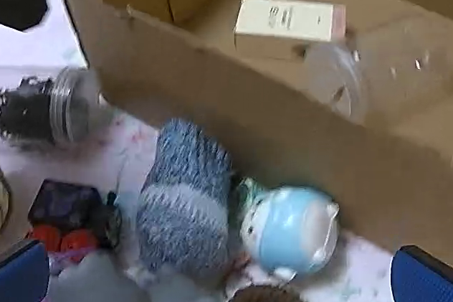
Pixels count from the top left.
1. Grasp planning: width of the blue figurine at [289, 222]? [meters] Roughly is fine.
About 0.05 meters.
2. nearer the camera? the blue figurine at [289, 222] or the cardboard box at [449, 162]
The closer one is the cardboard box.
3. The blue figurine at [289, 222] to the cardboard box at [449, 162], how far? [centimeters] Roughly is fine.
Looks like 9 centimeters.
